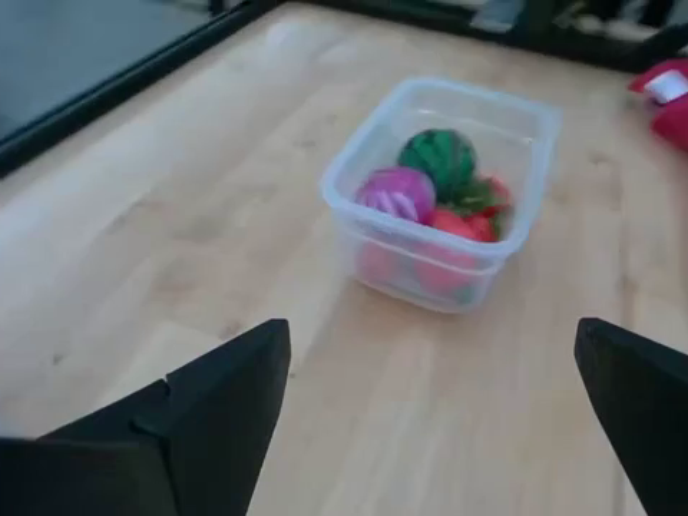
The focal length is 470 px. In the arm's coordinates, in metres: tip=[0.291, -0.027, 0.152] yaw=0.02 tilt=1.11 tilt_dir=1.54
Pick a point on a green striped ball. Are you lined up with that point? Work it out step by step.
Green striped ball: pixel (437, 152)
Going straight down, the gripper lands: below the picture
Gap right in the picture: about 0.032 m
Gap up in the picture: about 0.231 m
Picture right, in the arm's axes = (cos(yaw), sin(yaw)) = (cos(0.02), sin(0.02)) = (1.000, 0.020)
Picture up, in the arm's axes = (-sin(yaw), cos(yaw)) = (-0.020, 1.000)
Move = gap right * picture right + gap up * picture up = 0.032 * (1.000, 0.020) + 0.231 * (-0.020, 1.000) = (0.027, 0.232) m
Goal = tip + move = (0.291, -0.027) + (0.027, 0.232) = (0.318, 0.205) m
Distance to move = sqrt(0.027^2 + 0.232^2) = 0.234 m
Lined up (within 0.02 m)? 0.234 >= 0.02, so no
